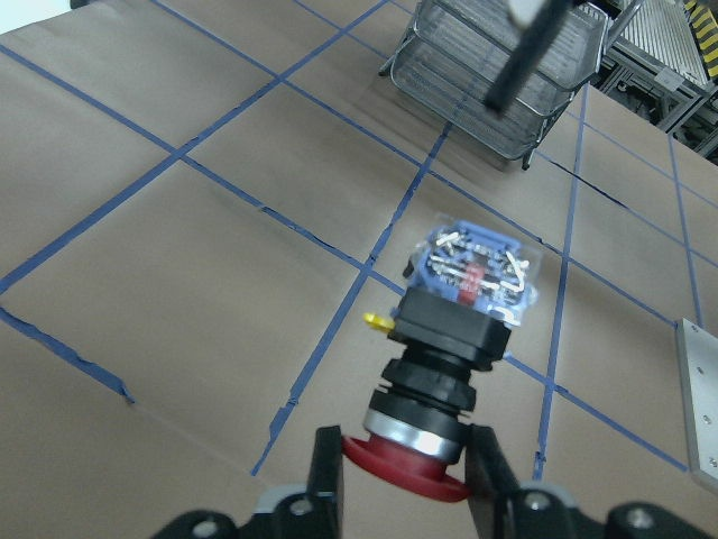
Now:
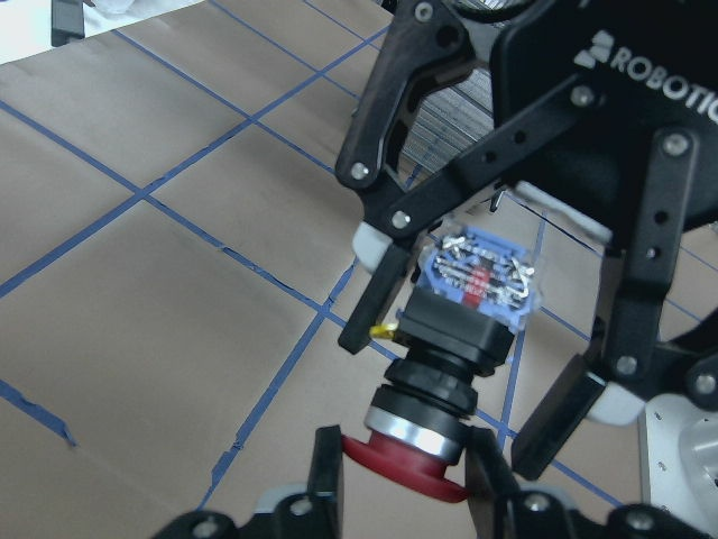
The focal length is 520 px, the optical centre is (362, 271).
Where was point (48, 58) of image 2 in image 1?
[73, 19]
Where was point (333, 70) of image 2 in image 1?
[357, 27]
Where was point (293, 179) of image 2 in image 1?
[325, 138]
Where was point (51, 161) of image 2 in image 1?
[85, 121]
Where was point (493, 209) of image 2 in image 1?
[525, 167]
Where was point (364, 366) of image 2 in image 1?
hidden
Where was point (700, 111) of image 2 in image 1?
moved
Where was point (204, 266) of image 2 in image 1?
[245, 226]
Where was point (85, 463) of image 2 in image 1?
[146, 419]
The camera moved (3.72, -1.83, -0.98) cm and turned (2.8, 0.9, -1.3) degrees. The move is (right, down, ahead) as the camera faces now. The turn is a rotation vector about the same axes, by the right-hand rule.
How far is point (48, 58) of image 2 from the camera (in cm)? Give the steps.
Same point in image 1: (73, 19)
Lens distortion: small
Without the rotation = (73, 19) rotated by (-2.8, -0.9, 1.3) degrees = (74, 41)
Disparity in x = 74 - 48 = 26 px
Pixels from centre = 74 - 362 = -288 px
Depth = (focal length * move right - pixels from centre * move ahead) / disparity = (520 * 3.72 - (-288) * (-0.98)) / 26 = (1934.4 - 282.24) / 26 = 1652.16 / 26 = 63.5 cm
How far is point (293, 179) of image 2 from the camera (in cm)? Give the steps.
Same point in image 1: (325, 138)
Lens distortion: small
Without the rotation = (325, 138) rotated by (-2.8, -0.9, 1.3) degrees = (320, 164)
Disparity in x = 320 - 293 = 27 px
Pixels from centre = 320 - 362 = -42 px
Depth = (focal length * move right - pixels from centre * move ahead) / disparity = (520 * 3.72 - (-42) * (-0.98)) / 27 = (1934.4 - 41.16) / 27 = 1893.24 / 27 = 70.1 cm
